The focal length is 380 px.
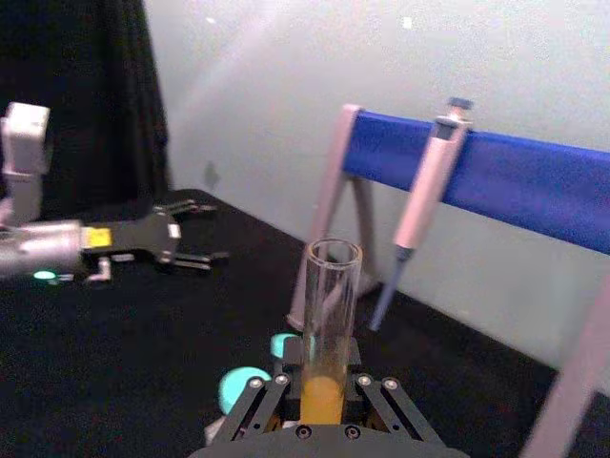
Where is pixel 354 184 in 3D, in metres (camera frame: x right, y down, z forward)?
(0.064, -0.056, 0.470)

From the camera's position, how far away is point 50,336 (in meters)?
0.446

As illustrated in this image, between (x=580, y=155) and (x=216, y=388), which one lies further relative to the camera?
(x=216, y=388)

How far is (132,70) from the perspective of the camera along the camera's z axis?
89.5cm

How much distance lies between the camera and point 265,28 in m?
0.623

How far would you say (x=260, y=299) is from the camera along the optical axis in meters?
0.533

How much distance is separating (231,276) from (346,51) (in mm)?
371

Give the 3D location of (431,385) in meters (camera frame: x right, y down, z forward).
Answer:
(0.140, 0.169, 0.406)

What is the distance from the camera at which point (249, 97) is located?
2.309 ft

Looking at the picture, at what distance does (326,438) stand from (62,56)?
0.996m

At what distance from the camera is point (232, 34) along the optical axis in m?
0.686

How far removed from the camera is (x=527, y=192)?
11.58 inches

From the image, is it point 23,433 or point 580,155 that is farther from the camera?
point 23,433

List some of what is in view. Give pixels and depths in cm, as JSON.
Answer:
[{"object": "test tube", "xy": [329, 315], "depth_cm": 11.8}]

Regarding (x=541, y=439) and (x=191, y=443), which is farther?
(x=191, y=443)

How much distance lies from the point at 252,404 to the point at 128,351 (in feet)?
1.205

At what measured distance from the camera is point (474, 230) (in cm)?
46.2

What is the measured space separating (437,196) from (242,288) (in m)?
0.328
